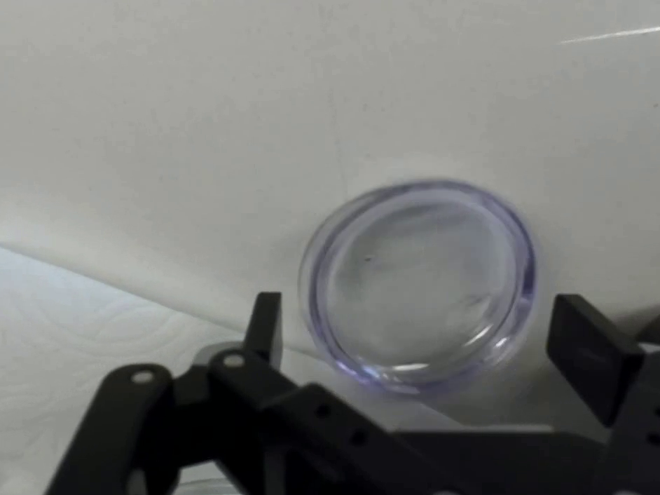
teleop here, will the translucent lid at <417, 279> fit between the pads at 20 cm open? Yes.
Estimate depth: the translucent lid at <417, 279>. 18.3 cm.
